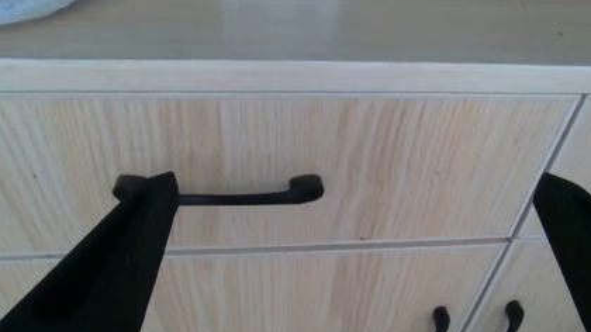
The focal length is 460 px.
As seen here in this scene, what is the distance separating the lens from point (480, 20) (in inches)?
11.53

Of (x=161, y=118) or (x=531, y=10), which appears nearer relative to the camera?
(x=161, y=118)

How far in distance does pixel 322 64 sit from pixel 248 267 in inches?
6.36

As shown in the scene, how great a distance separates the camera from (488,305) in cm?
40.0

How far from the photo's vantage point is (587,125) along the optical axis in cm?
27.3

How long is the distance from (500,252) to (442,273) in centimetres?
4.8

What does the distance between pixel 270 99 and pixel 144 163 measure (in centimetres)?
8.1

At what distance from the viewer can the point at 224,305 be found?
0.356 meters

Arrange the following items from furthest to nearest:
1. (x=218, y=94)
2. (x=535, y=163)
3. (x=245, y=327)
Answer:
(x=245, y=327), (x=535, y=163), (x=218, y=94)

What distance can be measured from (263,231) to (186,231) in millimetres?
50

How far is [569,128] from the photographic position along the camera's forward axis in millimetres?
272

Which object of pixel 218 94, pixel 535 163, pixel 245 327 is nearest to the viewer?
pixel 218 94

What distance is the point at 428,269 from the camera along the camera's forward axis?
13.88 inches

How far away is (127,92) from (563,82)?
236mm

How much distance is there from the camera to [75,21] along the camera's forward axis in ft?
0.831

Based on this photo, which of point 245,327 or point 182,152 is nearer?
point 182,152

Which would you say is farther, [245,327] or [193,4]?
[245,327]

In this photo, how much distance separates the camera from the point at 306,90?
0.244 meters

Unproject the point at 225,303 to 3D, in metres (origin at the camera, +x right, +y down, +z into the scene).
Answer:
(-0.055, 0.108, 0.355)

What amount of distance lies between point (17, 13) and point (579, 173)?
1.118 feet

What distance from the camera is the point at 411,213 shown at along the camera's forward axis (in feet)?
1.010

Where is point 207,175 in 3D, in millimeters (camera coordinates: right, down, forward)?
(-51, 6, 270)

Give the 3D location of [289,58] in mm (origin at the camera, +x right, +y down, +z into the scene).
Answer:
(-3, -54, 240)
